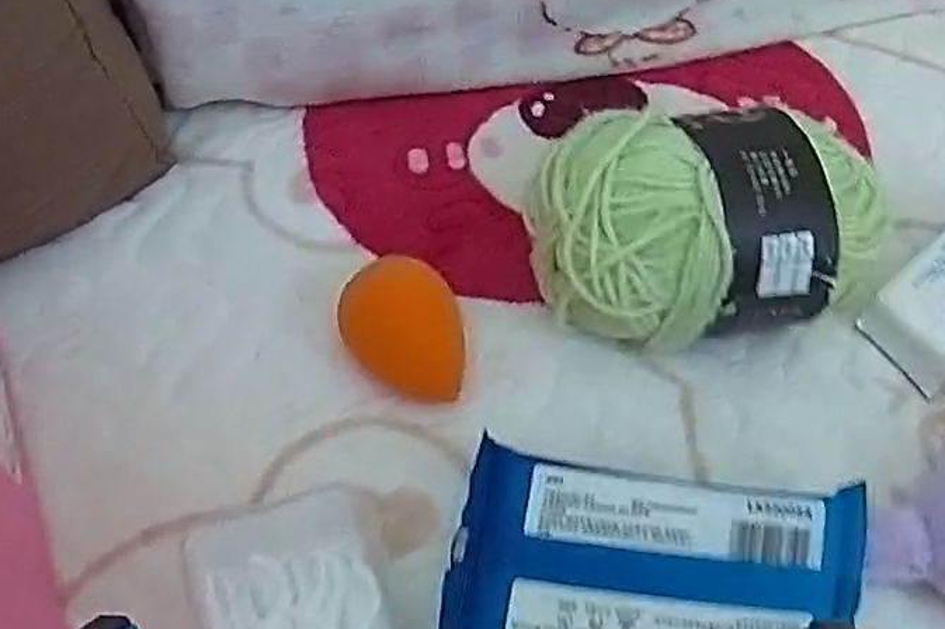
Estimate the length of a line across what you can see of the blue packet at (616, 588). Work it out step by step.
Real size ≈ 12.3 cm
Opposite edges: (447, 567), (851, 619)
Size in the image = sqrt((851 - 447)^2 + (619 - 567)^2) = 407 px
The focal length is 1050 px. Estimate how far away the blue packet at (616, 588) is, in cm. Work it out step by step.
Depth = focal length * real size / size in the image = 1050 * 12.3 / 407 = 31.7 cm
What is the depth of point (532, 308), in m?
0.368
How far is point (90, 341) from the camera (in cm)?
36.6
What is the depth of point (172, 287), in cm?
37.7
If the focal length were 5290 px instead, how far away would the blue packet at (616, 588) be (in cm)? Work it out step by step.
Depth = focal length * real size / size in the image = 5290 * 12.3 / 407 = 159.9 cm
